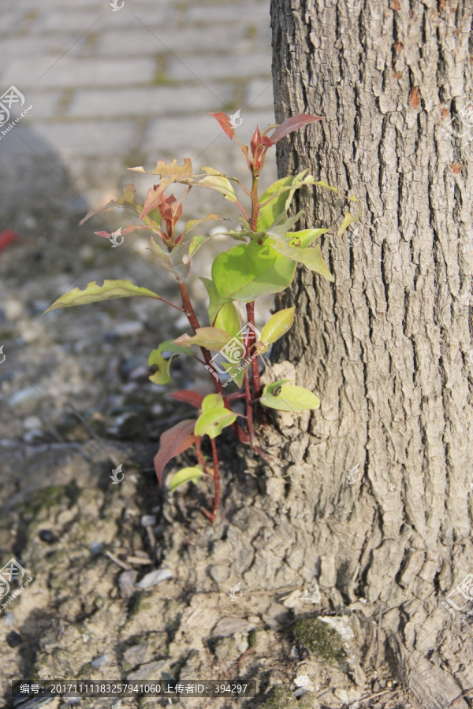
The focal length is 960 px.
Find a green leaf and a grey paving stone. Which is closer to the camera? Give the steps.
Green leaf: at (101, 294), depth ≈ 49.4 cm
Grey paving stone: at (149, 102), depth ≈ 112.9 cm
Depths: 49.4 < 112.9
Closer to the camera: green leaf
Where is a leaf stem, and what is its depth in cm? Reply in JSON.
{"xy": [207, 357], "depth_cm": 54.0}
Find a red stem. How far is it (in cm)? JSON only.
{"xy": [255, 359], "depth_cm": 52.8}
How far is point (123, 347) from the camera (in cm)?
82.9
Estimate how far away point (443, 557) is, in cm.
55.0
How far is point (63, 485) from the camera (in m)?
0.670
